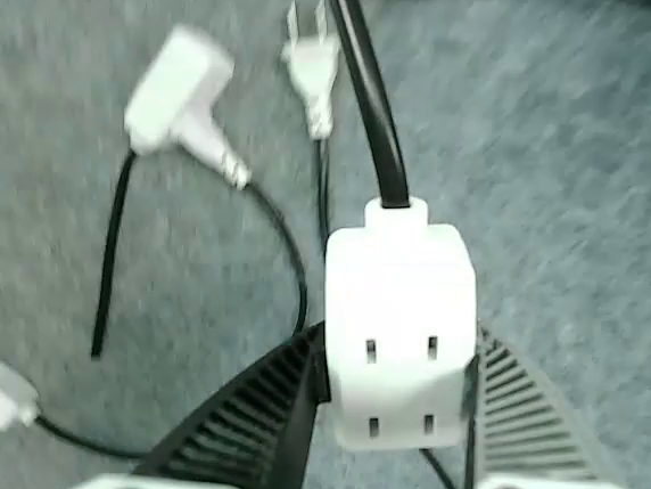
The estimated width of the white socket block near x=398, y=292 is 1.3 inches.
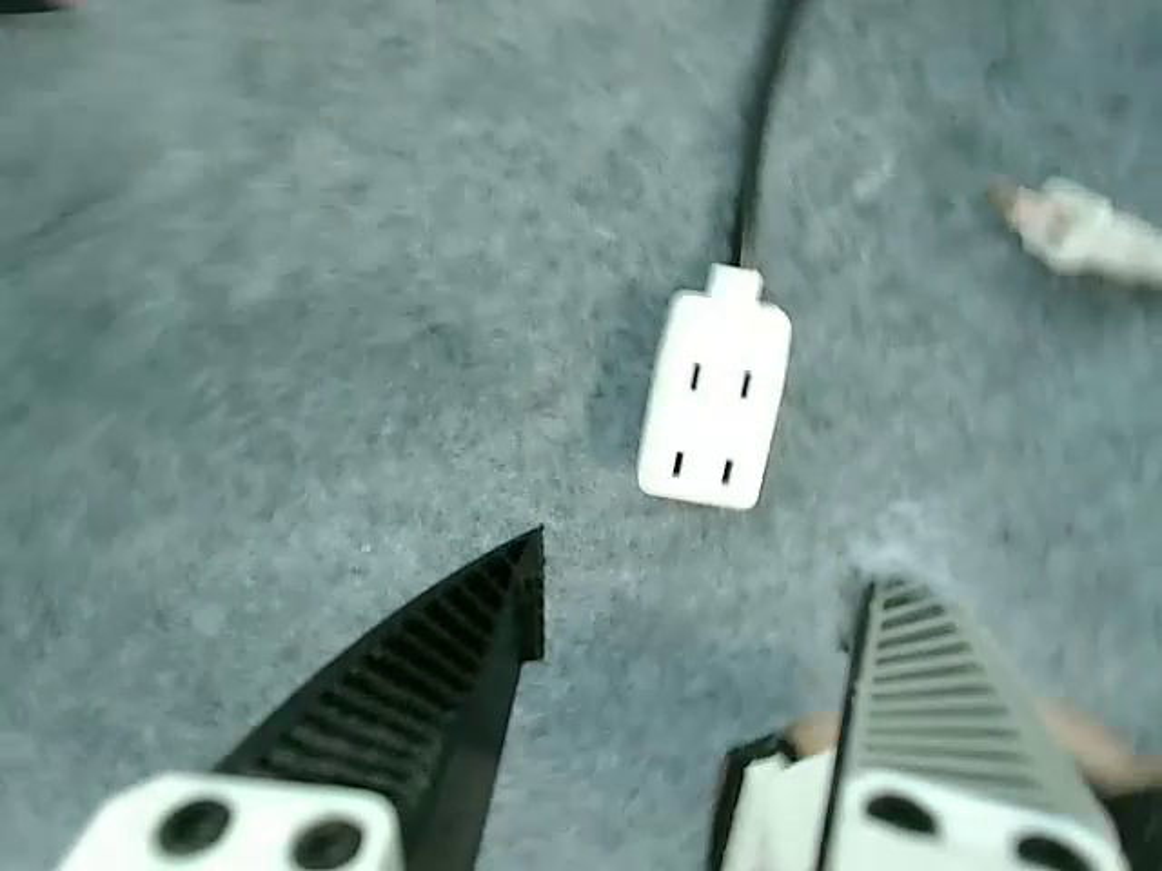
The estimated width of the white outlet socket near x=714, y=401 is 1.2 inches.
